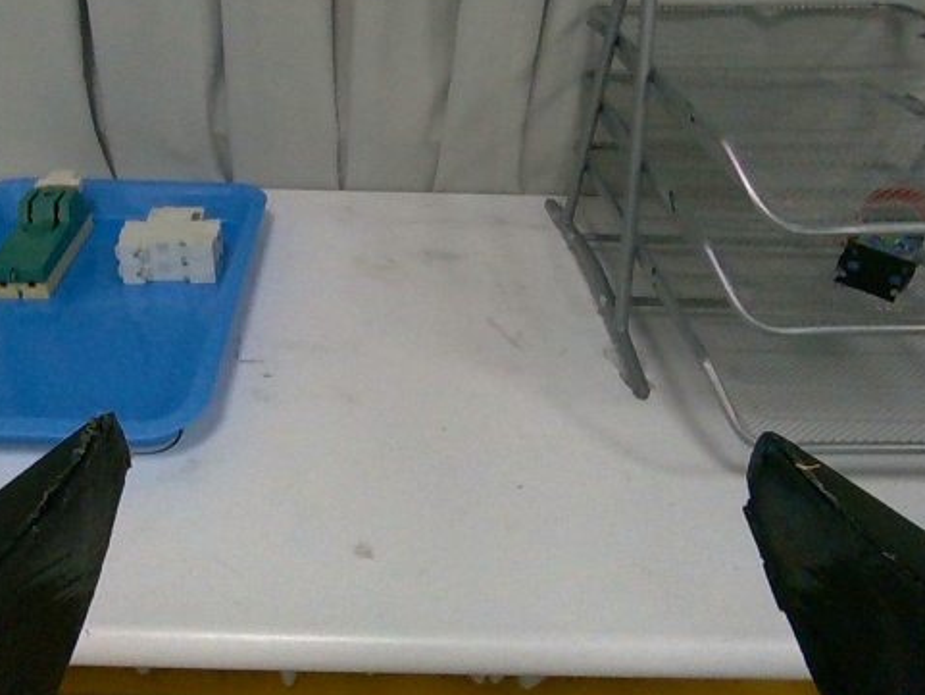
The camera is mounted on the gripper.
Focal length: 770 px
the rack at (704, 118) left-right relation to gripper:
Right.
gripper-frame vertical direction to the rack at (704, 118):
Down.
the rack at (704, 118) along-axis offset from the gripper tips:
31.7 cm.
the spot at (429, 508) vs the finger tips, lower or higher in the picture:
Lower.
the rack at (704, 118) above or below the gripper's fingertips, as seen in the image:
Above.
